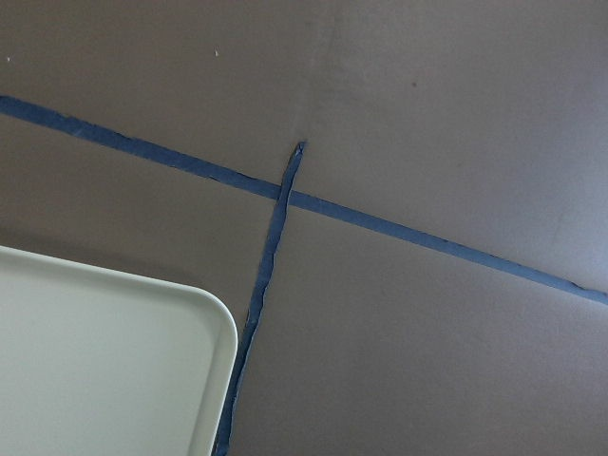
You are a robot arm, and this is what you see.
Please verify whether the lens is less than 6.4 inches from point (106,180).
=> no
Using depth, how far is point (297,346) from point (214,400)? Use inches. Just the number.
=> 2.5
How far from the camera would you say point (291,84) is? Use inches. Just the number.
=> 11.5
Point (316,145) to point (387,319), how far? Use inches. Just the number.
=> 5.3
